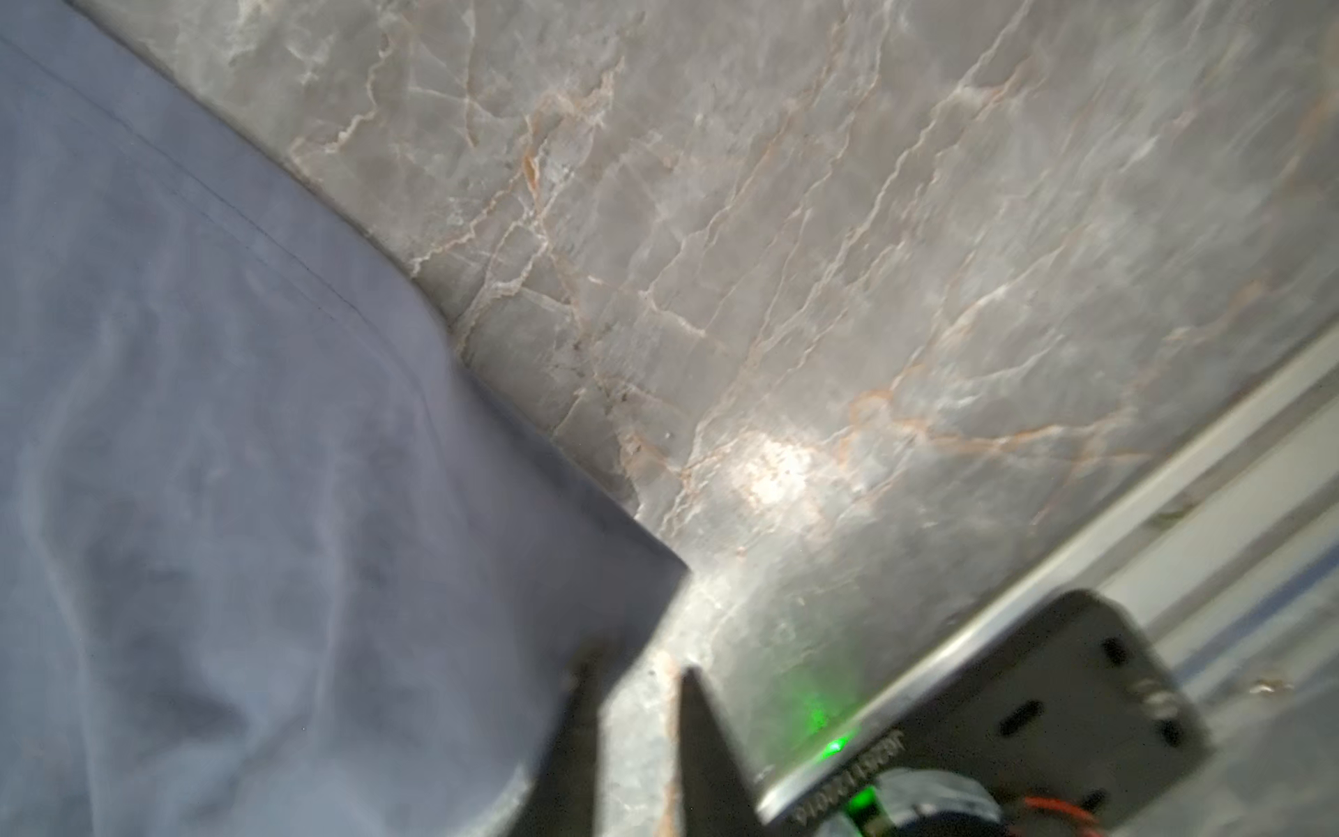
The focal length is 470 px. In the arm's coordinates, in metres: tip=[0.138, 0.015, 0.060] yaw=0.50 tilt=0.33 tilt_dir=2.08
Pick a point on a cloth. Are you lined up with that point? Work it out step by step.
Cloth: pixel (314, 570)
Where the gripper would land: (639, 561)
Error right in the image: about -0.099 m
Error up in the image: about 0.000 m
Image right, in the arm's axes = (cos(yaw), sin(yaw)) = (cos(0.50), sin(0.50)) = (0.878, 0.479)
Image up, in the arm's axes = (-sin(yaw), cos(yaw)) = (-0.479, 0.878)
Move = error right * image right + error up * image up = -0.099 * (0.878, 0.479) + 0.000 * (-0.479, 0.878) = (-0.087, -0.047) m
New position = tip + move = (0.138, 0.015) + (-0.087, -0.047) = (0.051, -0.032) m
Length of the move = sqrt((-0.087)^2 + (-0.047)^2) = 0.099 m
Lined up (within 0.02 m)? 0.099 >= 0.02, so no
